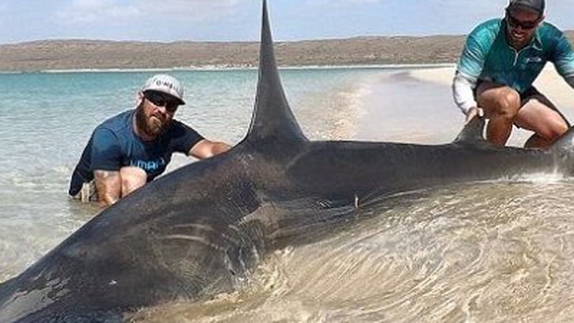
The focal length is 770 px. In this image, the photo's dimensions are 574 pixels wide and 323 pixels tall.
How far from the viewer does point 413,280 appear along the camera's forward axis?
11.1 feet

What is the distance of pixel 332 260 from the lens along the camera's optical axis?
12.4 feet

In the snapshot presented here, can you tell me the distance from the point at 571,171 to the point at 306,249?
7.16 feet

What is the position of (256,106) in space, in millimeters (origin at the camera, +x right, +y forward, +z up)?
(-157, 3969, 280)

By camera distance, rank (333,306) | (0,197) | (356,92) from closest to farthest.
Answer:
(333,306) < (0,197) < (356,92)

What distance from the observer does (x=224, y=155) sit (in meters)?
4.02

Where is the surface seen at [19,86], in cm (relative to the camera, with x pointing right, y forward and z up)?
(-1778, 5241, 498)

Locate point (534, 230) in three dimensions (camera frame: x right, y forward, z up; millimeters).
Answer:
(1217, 3742, -340)

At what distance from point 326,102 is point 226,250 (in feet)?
56.1

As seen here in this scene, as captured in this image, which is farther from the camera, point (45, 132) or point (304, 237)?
point (45, 132)

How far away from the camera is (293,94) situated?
89.7 feet

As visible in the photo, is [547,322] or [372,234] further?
[372,234]

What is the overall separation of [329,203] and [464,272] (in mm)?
1024

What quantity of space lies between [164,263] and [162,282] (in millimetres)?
90

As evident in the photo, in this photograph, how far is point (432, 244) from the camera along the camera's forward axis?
3.75 m

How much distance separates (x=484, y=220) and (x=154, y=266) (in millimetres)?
1702

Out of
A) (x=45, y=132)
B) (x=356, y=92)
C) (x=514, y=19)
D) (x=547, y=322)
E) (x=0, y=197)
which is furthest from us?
(x=356, y=92)

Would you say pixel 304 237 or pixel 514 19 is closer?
pixel 304 237

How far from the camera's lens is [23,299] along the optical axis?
342 cm

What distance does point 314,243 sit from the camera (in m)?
3.98

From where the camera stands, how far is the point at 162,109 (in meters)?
5.48

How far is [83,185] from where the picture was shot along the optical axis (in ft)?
21.7

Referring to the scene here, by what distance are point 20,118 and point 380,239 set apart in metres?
17.7
